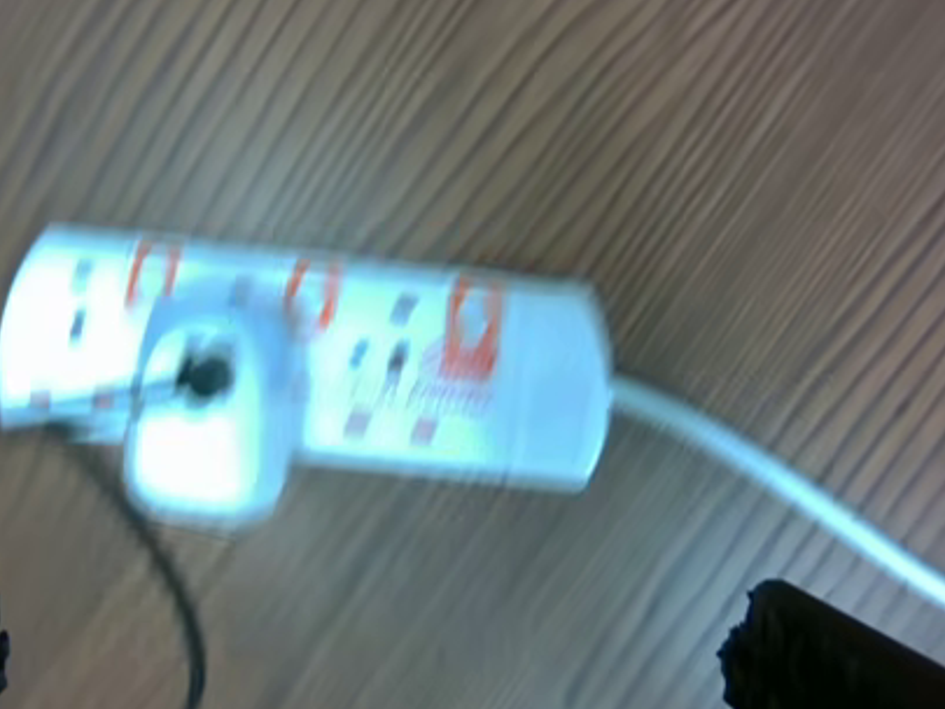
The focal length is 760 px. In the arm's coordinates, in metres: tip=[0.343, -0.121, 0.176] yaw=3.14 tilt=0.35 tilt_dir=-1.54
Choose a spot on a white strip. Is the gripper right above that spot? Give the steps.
White strip: at (642, 402)
Spot straight below the gripper: (385, 409)
Gap right in the image ≈ 0.091 m
Gap up in the image ≈ -0.001 m
Image right, in the arm's axes = (cos(yaw), sin(yaw)) = (cos(3.14), sin(3.14)) = (-1.000, 0.002)
Image up, in the arm's axes = (-sin(yaw), cos(yaw)) = (-0.002, -1.000)
Move = gap right · image right + gap up · image up = 0.091 · (-1.000, 0.002) + (-0.001) · (-0.002, -1.000) = (-0.091, 0.001) m
Goal = tip + move = (0.343, -0.121) + (-0.091, 0.001) = (0.252, -0.120) m
Distance to move = √((-0.091)² + 0.001²) = 0.091 m
Lined up (within 0.02 m)? 0.091 ≥ 0.02, so no
